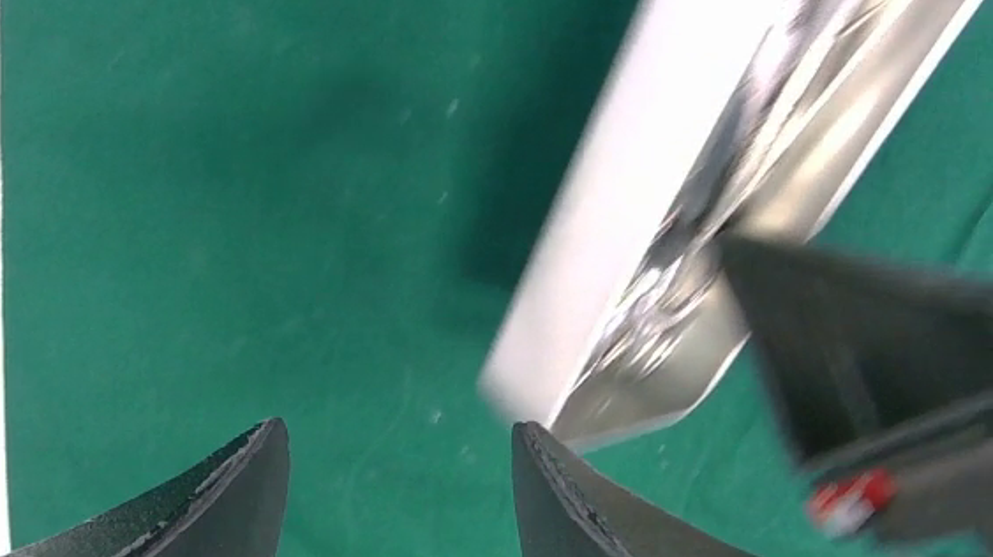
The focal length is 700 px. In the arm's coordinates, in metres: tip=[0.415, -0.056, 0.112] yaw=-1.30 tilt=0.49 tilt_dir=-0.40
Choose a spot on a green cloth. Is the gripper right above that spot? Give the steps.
Green cloth: pixel (290, 138)
Where the gripper would land: (324, 270)
Error right in the image ≈ -0.008 m
Error up in the image ≈ 0.044 m
Image right, in the arm's axes = (cos(yaw), sin(yaw)) = (cos(-1.30), sin(-1.30)) = (0.267, -0.964)
Image up, in the arm's axes = (-sin(yaw), cos(yaw)) = (0.964, 0.267)
Move = error right × image right + error up × image up = -0.008 × (0.267, -0.964) + 0.044 × (0.964, 0.267) = (0.040, 0.019) m
New position = tip + move = (0.415, -0.056) + (0.040, 0.019) = (0.455, -0.037) m
Distance to move = √(0.040² + 0.019²) = 0.044 m
Lined up (within 0.02 m)? 0.044 ≥ 0.02, so no
